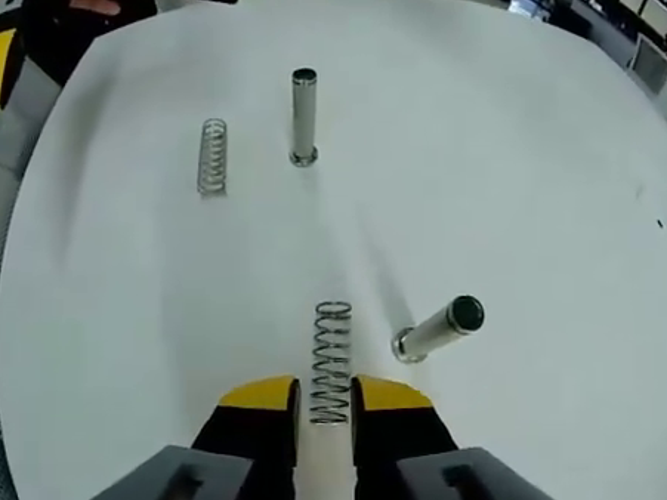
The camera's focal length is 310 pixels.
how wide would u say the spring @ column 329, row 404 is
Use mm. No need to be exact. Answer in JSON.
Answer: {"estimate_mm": 15}
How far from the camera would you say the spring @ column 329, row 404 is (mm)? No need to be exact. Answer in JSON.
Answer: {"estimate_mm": 117}
